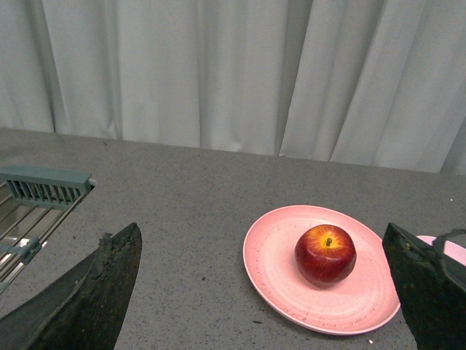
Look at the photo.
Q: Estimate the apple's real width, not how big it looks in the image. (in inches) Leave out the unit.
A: 3.2
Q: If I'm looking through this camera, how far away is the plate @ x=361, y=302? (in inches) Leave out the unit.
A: 15.5
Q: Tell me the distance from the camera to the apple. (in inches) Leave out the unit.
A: 14.9
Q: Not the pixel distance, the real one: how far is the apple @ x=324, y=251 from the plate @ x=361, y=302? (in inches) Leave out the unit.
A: 3.7
